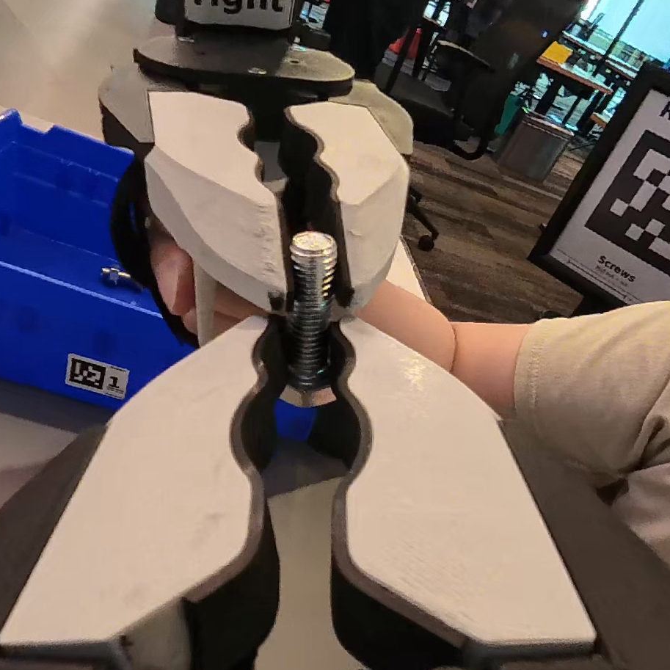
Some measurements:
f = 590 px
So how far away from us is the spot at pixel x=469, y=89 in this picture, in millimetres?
Close to 2375 millimetres.
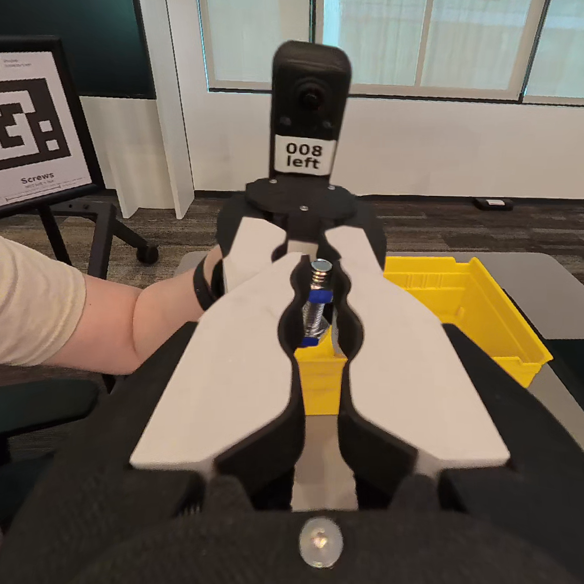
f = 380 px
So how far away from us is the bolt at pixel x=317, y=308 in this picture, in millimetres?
Close to 142 millimetres.
